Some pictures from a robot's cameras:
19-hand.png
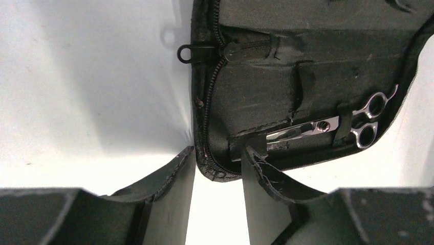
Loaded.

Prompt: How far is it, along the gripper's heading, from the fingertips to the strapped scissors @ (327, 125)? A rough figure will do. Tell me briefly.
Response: Looks like 36 millimeters.

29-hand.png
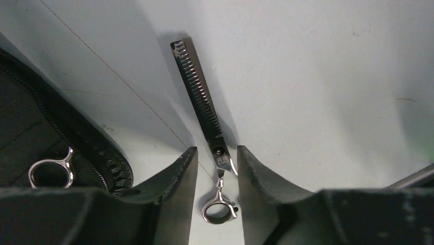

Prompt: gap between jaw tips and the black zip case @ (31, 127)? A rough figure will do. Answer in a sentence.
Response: Distance is 110 millimeters.

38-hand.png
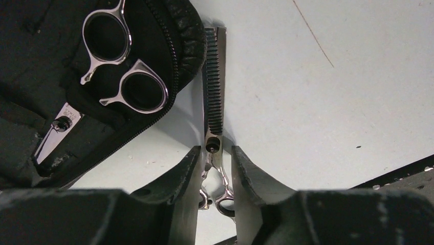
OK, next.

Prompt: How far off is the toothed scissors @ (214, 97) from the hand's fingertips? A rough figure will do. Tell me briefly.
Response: Roughly 42 millimeters.

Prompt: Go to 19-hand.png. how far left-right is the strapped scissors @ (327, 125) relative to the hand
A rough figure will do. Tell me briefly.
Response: About 94 millimeters to the right, I think.

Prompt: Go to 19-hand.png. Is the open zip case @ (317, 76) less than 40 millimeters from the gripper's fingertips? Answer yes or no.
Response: No

